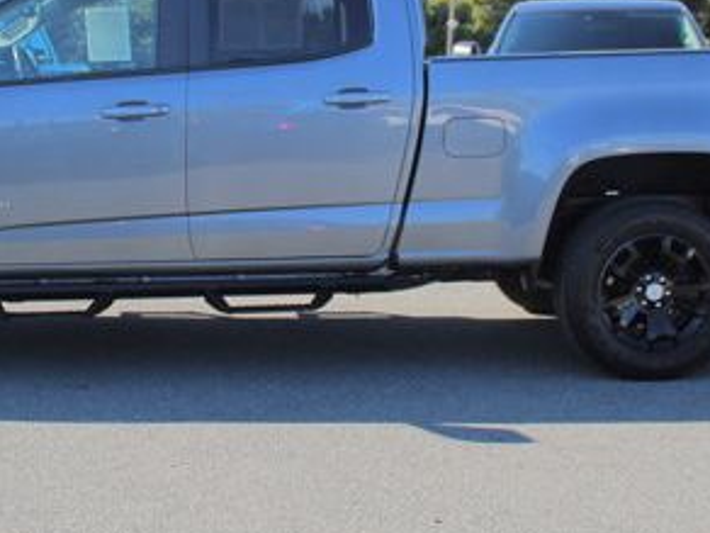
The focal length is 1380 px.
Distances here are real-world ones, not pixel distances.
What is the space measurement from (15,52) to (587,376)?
304 cm

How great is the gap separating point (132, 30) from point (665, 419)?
285 centimetres

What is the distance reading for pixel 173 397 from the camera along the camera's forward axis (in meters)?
6.04

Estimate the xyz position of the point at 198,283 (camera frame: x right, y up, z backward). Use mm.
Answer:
(-708, -78, -6226)

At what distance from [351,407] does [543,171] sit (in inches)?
54.5

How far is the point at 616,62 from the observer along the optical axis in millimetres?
6373

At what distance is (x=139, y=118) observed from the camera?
6.03 metres

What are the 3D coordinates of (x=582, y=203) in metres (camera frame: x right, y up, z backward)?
(1.07, 0.30, -6.63)

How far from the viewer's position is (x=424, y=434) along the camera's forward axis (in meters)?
5.57

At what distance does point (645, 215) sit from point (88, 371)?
2.67 m

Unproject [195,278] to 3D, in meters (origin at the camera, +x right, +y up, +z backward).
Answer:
(-0.72, -0.06, -6.23)

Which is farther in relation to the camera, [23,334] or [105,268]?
[23,334]

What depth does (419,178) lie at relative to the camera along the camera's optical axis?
627 centimetres

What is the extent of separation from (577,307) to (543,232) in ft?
1.23

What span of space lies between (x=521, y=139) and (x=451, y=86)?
1.30ft

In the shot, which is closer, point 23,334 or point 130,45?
point 130,45

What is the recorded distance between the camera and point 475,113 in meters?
6.27

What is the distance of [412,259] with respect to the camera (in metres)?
6.36

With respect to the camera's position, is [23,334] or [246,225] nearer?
[246,225]

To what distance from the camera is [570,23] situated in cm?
1189

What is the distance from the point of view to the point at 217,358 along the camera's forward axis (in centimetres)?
680
